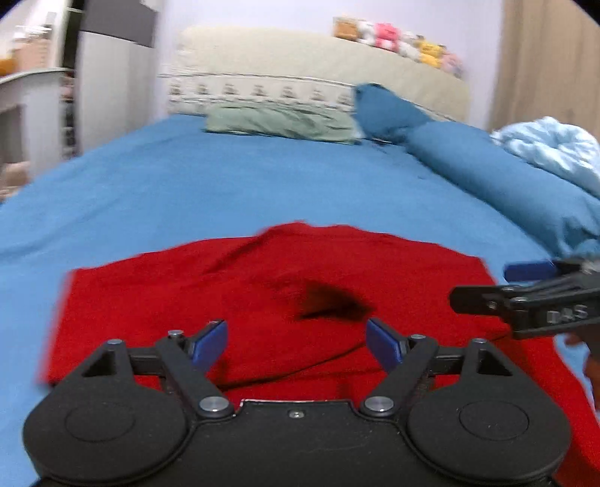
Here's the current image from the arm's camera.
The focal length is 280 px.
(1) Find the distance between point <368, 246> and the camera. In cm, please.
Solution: Approx. 36.7 centimeters
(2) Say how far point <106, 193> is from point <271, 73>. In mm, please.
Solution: Approx. 1246 millimeters
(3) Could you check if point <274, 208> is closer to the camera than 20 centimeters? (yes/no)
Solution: No
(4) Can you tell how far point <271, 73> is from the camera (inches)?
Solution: Approx. 49.5 inches
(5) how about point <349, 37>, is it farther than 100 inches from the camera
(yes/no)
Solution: No
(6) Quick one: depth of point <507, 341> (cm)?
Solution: Approx. 23.4 centimeters
